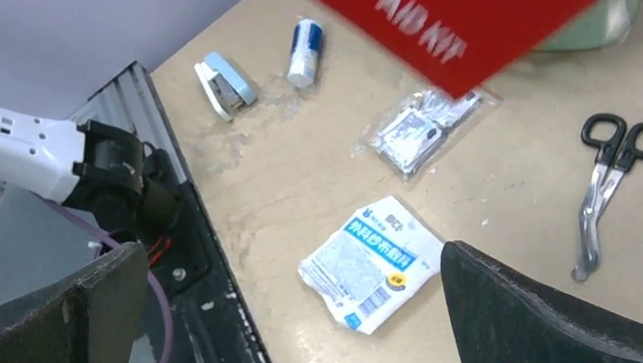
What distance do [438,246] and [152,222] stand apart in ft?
1.001

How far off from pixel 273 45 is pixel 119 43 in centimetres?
24.3

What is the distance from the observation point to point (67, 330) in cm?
9.5

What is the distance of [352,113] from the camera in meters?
0.550

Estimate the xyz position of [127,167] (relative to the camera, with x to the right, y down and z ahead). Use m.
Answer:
(-0.189, -0.014, 0.481)

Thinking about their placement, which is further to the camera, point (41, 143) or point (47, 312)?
point (41, 143)

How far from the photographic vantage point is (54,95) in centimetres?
73.5

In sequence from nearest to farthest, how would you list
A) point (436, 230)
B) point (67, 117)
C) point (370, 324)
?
point (370, 324)
point (436, 230)
point (67, 117)

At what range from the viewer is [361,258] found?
451mm

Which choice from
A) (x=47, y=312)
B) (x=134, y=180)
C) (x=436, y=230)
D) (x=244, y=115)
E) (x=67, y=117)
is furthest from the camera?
(x=67, y=117)

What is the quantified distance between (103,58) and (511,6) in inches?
24.57

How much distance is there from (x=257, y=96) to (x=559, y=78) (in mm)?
333

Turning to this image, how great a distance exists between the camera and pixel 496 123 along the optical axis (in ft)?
1.561

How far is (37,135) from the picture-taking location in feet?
1.425

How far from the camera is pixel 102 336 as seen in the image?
0.365 ft

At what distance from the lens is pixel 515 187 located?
17.40 inches

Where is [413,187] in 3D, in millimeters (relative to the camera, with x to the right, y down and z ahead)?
(87, 6, 482)

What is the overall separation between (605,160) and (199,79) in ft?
1.501

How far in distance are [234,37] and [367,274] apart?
15.99 inches

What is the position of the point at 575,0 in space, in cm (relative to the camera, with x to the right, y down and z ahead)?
(13.2, -9.4, 26.9)

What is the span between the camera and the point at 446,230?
0.449 meters

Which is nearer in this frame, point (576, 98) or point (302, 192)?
point (576, 98)

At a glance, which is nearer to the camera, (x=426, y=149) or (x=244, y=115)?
(x=426, y=149)
